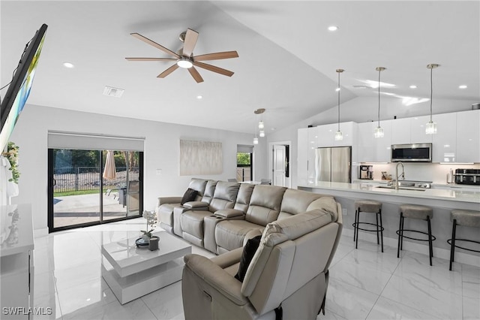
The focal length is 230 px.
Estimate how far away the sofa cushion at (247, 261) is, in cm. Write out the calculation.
Edge pixels: (257, 235), (237, 280)
True span ≈ 34.0 cm
Span in the image = √((257 − 237)² + (280 − 235)²) = 49 px
Depth = focal length × true span / span in the image = 230 × 34.0 / 49 = 159.6 cm
